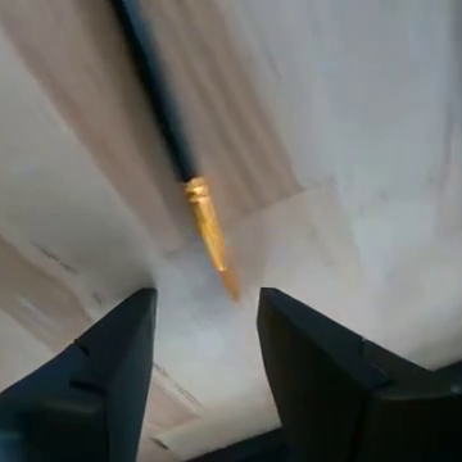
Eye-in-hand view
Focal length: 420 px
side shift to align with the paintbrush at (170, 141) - 0.4in left.
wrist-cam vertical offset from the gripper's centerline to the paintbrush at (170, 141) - 1.7in up.
